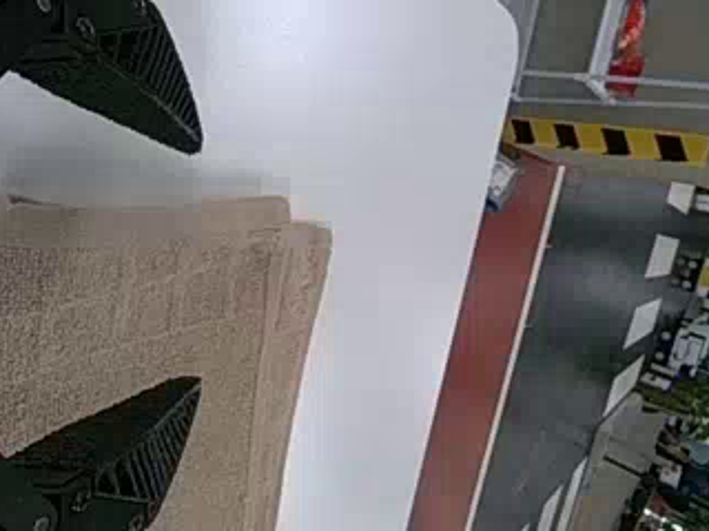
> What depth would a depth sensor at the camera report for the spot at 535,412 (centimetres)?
370 cm
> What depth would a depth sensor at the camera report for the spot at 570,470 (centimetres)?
517 cm
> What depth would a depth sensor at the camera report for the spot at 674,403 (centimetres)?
713 cm
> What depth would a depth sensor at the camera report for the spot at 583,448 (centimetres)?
541 cm
